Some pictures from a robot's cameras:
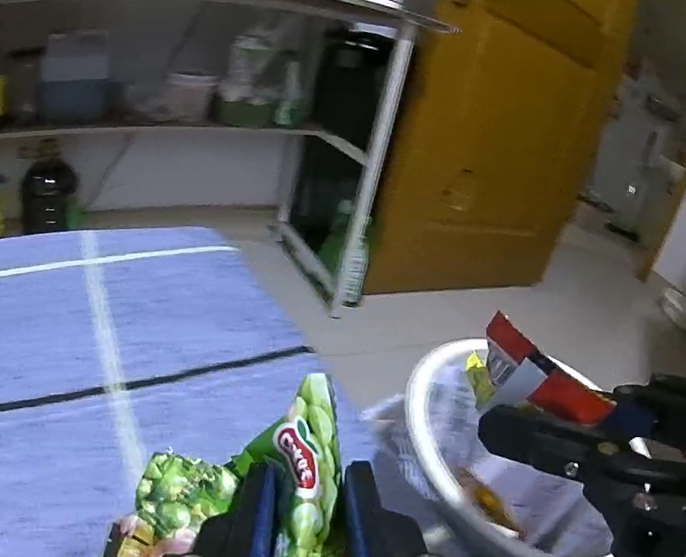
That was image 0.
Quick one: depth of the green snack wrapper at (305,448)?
104 millimeters
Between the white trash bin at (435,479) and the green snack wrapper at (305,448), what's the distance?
203 millimeters
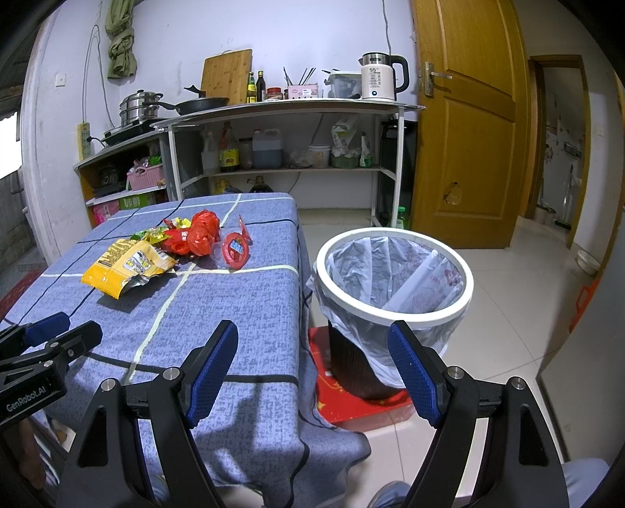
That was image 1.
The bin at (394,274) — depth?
452 millimeters
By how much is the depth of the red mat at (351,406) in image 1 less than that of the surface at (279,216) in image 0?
1020 millimeters
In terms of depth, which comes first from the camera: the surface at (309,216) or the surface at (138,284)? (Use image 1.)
the surface at (138,284)
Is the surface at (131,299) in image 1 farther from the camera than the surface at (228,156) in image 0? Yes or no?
no
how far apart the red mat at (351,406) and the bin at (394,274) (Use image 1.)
274 millimeters
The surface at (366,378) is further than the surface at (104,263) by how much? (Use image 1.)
152 millimeters
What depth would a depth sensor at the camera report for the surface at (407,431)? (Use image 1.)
435 millimeters
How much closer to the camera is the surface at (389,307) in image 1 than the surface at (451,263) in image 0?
916 millimeters
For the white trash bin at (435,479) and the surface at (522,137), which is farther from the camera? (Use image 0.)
the surface at (522,137)
